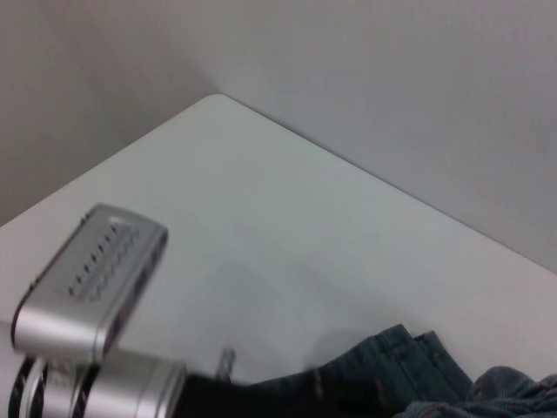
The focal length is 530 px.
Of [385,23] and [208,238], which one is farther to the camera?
[208,238]

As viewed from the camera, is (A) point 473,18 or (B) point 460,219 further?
(B) point 460,219

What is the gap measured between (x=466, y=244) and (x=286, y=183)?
225 mm

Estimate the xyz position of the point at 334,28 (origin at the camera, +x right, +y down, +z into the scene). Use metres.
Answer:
(0.045, -0.164, 0.478)

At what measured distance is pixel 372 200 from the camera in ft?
1.939

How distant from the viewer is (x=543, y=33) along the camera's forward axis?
32.3cm

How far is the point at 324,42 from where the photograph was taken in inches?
19.84

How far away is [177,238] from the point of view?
0.623 metres

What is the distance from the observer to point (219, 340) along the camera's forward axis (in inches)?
20.25

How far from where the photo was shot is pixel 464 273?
19.61 inches

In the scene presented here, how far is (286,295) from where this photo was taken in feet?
1.744

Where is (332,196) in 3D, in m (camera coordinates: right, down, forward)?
(0.056, -0.016, 0.610)

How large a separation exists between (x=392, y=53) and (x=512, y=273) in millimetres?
227

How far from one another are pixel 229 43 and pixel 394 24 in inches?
11.47

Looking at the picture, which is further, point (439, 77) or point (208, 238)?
point (208, 238)

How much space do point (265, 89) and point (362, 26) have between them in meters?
0.236

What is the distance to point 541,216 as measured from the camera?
43.6cm

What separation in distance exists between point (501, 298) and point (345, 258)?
0.151 m

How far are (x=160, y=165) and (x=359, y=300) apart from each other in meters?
0.365

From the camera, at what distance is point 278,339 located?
49.9 cm

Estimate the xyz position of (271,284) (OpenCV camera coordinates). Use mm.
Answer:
(-13, 77, 545)
